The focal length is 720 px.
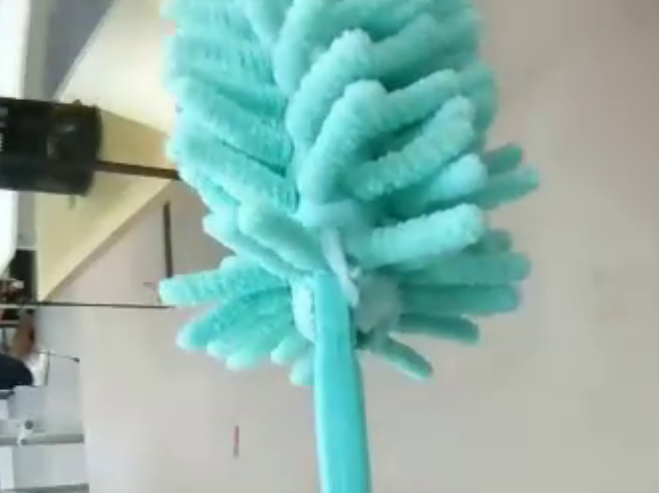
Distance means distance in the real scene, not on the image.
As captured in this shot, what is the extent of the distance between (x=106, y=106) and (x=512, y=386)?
378 mm

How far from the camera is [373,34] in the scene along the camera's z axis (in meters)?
0.157

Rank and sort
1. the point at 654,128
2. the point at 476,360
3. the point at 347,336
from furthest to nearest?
the point at 476,360, the point at 654,128, the point at 347,336

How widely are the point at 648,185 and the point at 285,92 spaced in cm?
26.3

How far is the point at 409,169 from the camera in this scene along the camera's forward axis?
5.81 inches

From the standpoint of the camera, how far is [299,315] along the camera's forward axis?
15.0cm

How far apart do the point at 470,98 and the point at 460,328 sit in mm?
55

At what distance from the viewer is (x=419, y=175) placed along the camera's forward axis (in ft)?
0.489

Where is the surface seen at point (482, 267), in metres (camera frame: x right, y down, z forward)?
(0.034, 0.004, 0.158)

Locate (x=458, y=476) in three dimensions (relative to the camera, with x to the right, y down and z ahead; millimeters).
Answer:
(85, 149, 446)

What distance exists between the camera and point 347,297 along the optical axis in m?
0.146

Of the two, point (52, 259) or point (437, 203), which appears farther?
point (52, 259)

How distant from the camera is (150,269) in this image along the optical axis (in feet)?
2.930

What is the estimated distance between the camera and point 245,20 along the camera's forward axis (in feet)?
0.522

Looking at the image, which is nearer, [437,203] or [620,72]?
[437,203]

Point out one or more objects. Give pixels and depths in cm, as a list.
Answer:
- fluffy teal duster (317, 106): 14.7 cm

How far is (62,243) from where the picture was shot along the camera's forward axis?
2.163ft
